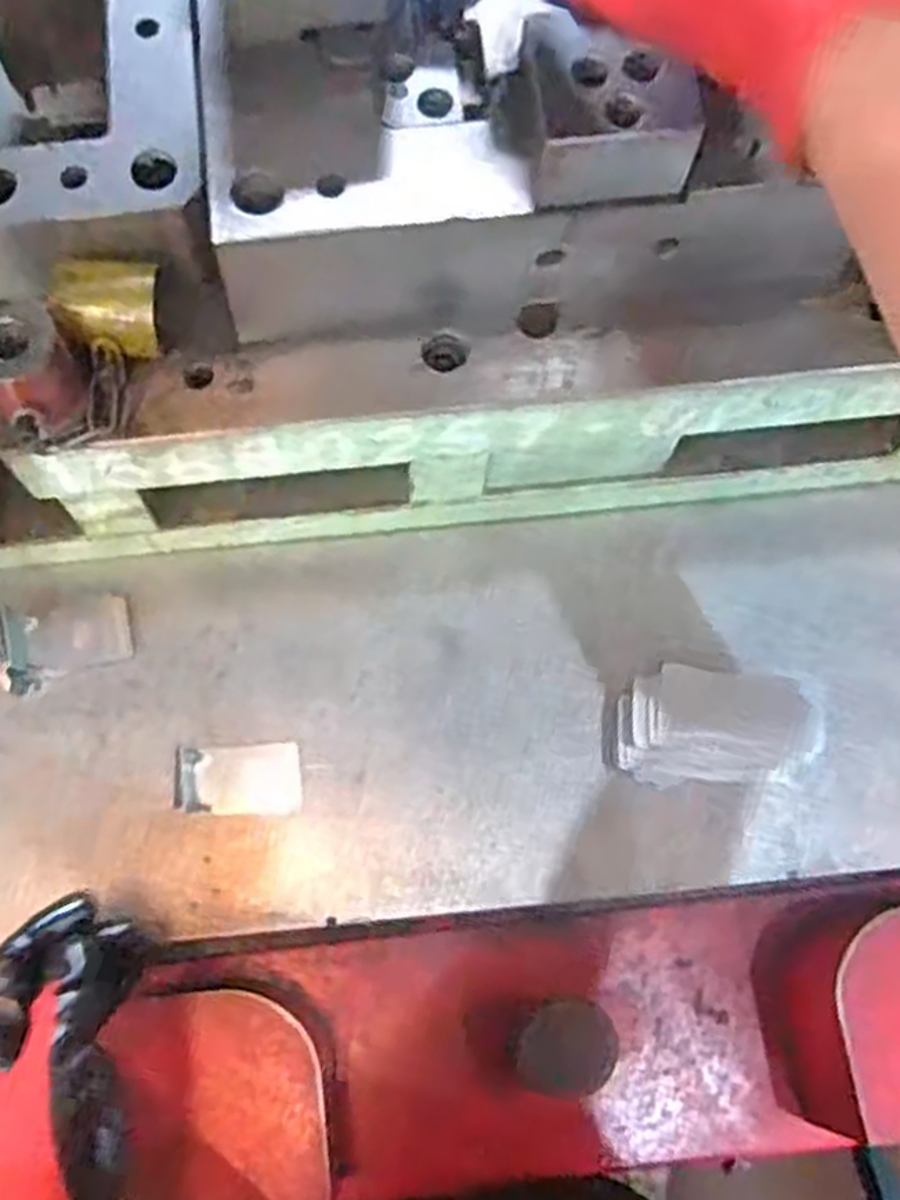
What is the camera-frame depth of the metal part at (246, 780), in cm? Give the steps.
Opposite edges: (173, 780), (302, 780)
Physical size parallel to the image plane ≈ 7.0 cm
Size in pixels = 302 - 173 = 129 px
Focal length ≈ 990 px
Distance = focal length × physical size / size in pixels = 990 × 7.0 / 129 = 53.7 cm
